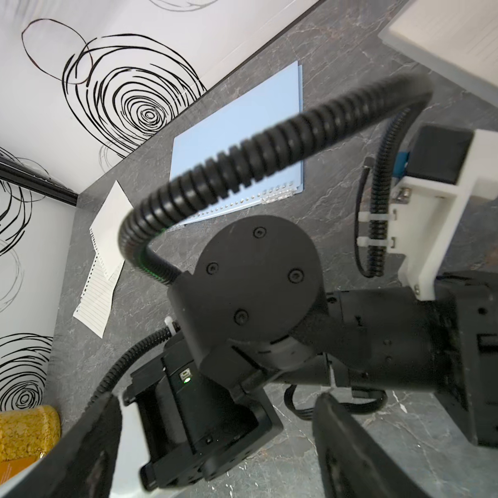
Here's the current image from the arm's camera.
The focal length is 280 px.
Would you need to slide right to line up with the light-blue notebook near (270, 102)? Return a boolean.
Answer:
true
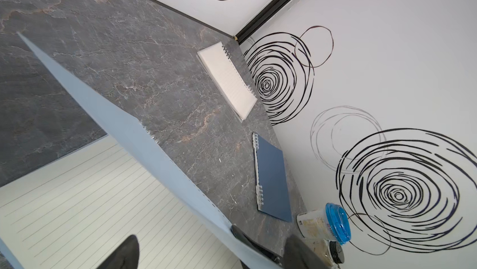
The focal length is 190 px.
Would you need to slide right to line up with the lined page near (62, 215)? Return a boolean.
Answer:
false
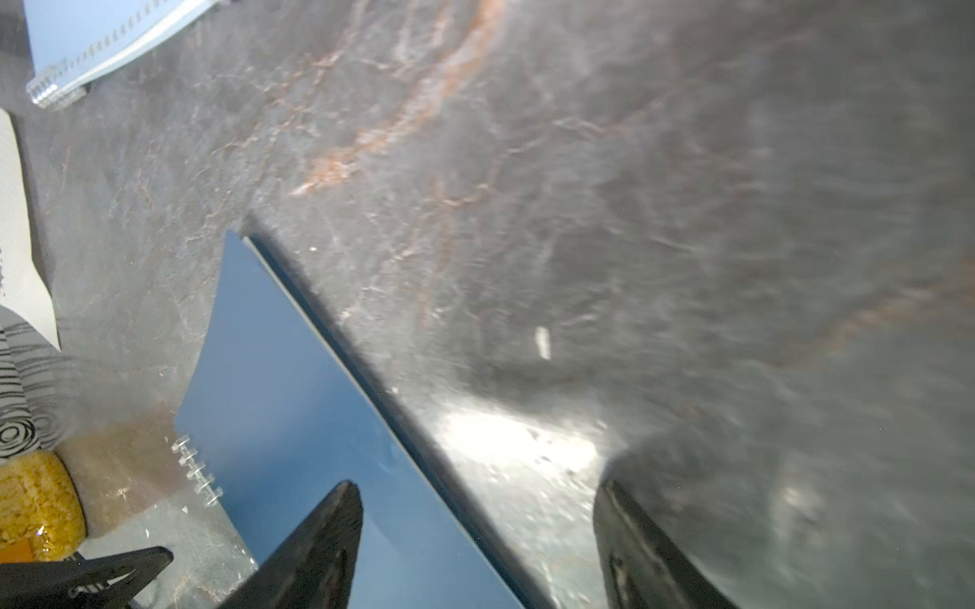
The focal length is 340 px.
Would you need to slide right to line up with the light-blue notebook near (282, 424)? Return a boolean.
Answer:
false
